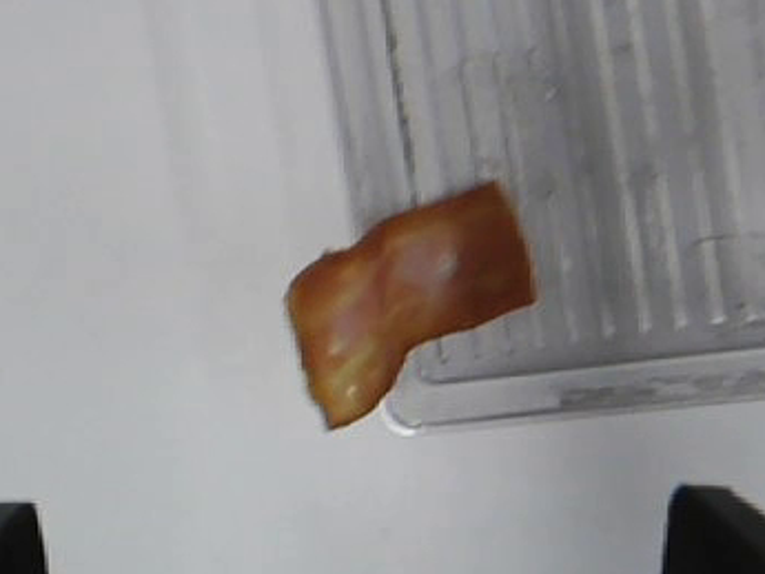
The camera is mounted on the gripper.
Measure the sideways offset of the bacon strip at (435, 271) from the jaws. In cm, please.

3.2 cm to the right.

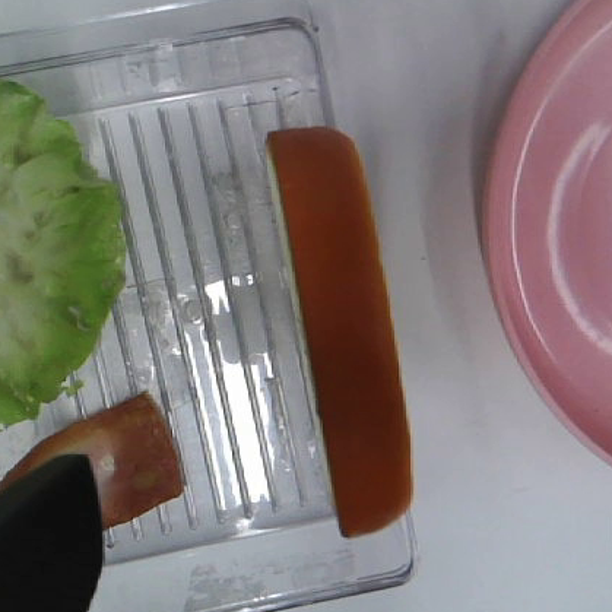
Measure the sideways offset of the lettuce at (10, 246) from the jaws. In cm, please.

11.5 cm to the left.

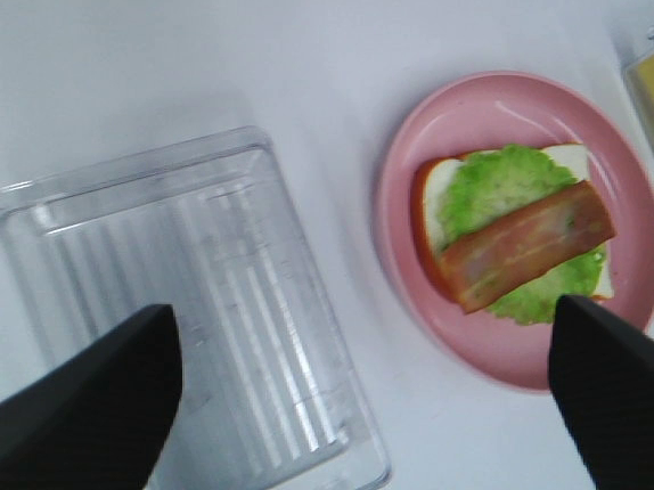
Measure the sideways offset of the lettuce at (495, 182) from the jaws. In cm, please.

8.9 cm to the right.

